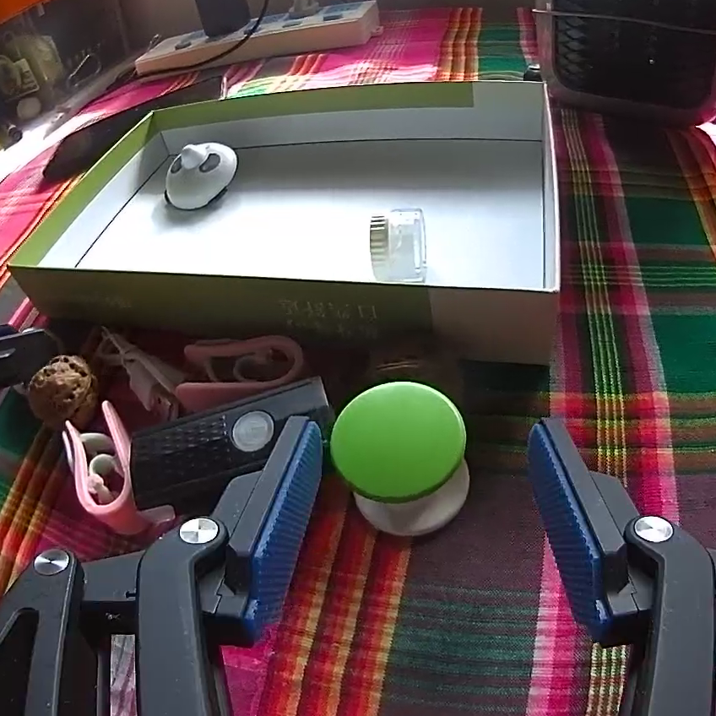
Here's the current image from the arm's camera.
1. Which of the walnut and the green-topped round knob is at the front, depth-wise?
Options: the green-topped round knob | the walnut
the green-topped round knob
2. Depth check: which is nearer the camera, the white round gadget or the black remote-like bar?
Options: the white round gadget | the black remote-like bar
the black remote-like bar
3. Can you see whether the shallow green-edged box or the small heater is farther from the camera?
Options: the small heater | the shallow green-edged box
the small heater
